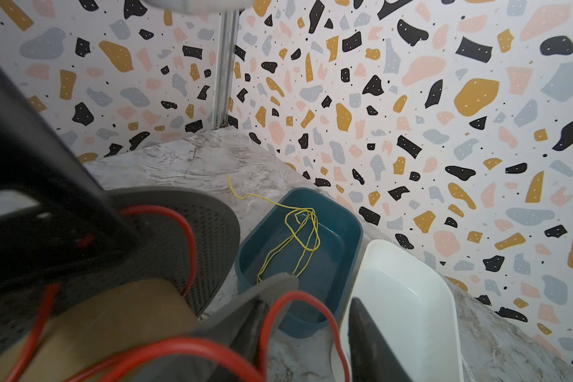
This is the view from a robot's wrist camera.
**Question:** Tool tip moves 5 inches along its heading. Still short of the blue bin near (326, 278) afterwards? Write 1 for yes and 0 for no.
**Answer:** 1

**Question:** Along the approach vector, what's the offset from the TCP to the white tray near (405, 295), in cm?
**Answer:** 23.3

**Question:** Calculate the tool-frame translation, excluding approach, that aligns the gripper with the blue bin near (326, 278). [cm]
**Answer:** 3.5 right, then 24.3 down

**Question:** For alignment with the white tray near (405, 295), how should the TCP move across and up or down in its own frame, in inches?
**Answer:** 7.4 right, then 11.5 down

